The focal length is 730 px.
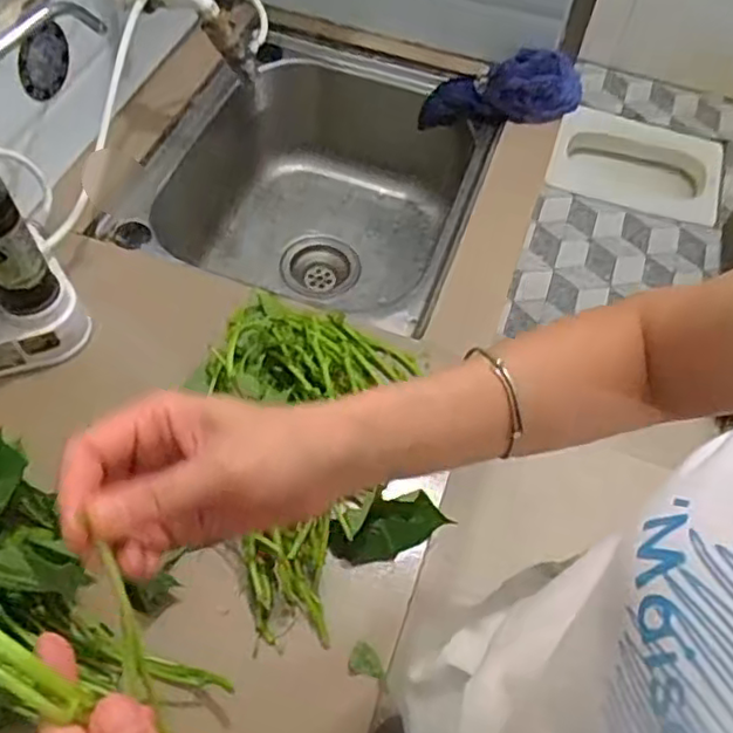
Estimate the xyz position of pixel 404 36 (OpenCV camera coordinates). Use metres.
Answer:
(0.050, -0.435, 0.966)

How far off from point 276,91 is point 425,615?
2.447ft

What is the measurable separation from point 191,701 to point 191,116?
627 millimetres

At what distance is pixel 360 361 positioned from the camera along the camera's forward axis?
2.220 feet

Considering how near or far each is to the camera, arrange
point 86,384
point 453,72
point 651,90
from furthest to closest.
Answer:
point 651,90 > point 453,72 > point 86,384

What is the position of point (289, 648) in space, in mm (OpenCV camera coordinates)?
(-57, 210, 545)

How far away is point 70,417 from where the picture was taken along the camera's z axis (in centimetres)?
87.5

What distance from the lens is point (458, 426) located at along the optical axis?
0.373 metres

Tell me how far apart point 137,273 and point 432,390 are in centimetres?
50.9

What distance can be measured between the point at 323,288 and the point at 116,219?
319mm

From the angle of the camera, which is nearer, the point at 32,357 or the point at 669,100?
the point at 32,357

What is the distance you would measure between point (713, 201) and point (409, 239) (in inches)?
53.31

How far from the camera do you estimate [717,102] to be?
7.348 feet

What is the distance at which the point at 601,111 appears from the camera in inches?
86.13

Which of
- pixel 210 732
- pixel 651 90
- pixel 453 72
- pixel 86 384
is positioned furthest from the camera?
pixel 651 90

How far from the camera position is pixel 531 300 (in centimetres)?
178.2

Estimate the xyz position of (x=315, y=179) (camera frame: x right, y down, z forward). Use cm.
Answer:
(-7.4, -27.3, 106.8)

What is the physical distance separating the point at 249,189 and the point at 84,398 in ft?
1.242

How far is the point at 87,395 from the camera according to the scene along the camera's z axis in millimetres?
865

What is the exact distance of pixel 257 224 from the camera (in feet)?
3.453

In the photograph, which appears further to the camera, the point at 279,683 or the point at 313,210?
the point at 313,210

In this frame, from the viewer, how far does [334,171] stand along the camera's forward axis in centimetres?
106.5
